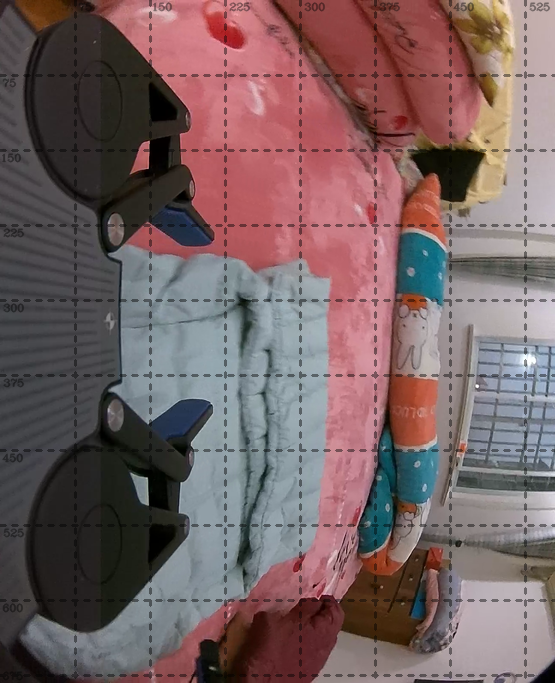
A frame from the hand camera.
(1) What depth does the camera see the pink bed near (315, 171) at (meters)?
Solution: 0.49 meters
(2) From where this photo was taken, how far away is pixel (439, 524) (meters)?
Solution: 2.03 meters
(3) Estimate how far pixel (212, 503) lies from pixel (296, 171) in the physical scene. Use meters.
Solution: 0.44 meters
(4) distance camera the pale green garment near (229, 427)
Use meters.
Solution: 0.28 meters
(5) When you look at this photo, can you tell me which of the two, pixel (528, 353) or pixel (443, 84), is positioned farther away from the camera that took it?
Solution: pixel (528, 353)
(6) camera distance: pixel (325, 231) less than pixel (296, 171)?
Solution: no
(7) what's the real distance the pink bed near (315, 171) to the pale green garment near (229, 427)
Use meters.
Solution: 0.43 meters
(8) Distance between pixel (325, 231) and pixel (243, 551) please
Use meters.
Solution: 0.51 meters
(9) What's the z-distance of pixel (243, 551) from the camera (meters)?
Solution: 0.32 meters
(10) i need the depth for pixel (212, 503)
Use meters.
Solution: 0.26 meters
